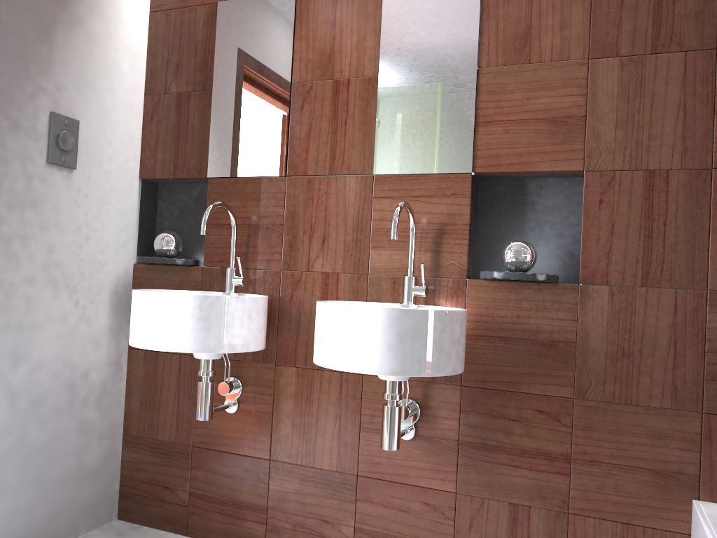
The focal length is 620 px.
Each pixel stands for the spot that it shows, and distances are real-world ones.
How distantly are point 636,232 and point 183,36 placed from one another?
5.59 feet

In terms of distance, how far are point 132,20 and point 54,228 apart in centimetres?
84

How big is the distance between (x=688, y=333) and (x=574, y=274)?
0.35 metres

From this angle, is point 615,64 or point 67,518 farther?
point 67,518

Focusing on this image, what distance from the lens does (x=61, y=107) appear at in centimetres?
200

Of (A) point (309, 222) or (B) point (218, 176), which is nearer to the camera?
(A) point (309, 222)

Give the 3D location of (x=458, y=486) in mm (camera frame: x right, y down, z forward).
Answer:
(297, 643, 1836)

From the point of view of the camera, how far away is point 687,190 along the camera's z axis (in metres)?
1.64

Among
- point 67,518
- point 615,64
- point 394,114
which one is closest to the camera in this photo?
point 615,64

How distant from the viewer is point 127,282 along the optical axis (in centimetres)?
230

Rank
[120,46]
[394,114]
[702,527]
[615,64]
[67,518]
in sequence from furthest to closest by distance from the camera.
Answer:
[120,46] > [67,518] > [394,114] > [615,64] > [702,527]

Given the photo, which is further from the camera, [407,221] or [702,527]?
[407,221]

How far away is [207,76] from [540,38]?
3.80ft

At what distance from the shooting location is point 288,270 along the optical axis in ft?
6.83

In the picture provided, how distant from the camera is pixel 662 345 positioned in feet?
5.42

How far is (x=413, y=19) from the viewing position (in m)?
1.95

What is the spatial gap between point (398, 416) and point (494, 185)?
0.77 m

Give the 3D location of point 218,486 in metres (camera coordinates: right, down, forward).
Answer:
(-0.48, 0.75, 2.15)

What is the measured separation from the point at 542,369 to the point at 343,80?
1.10m

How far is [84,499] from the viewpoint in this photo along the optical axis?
2154mm

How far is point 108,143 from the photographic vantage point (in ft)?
7.19

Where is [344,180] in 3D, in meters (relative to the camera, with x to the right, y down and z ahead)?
(-0.04, -0.29, 2.02)

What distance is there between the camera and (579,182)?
1857mm
